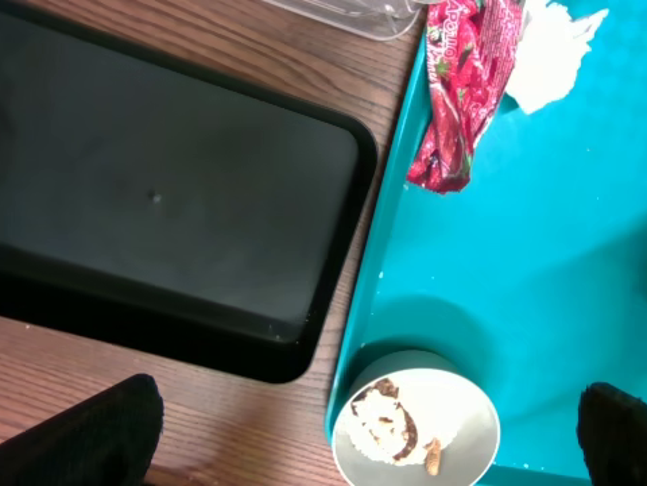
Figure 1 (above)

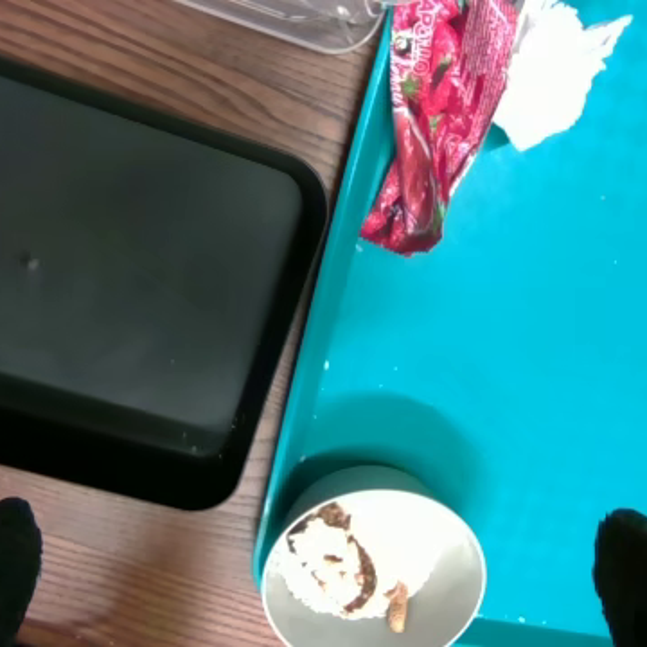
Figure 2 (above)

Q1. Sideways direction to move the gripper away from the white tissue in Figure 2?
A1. left

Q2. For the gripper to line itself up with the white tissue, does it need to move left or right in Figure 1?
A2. right

